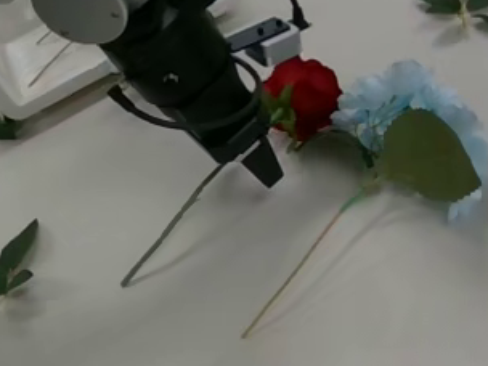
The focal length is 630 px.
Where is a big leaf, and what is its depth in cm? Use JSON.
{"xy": [422, 153], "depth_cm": 53.0}
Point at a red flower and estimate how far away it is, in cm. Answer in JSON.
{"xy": [302, 98], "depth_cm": 63.7}
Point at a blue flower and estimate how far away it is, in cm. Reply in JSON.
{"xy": [366, 109], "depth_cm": 59.9}
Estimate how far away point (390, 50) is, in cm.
73.1
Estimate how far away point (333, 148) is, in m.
0.66
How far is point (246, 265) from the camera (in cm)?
59.8
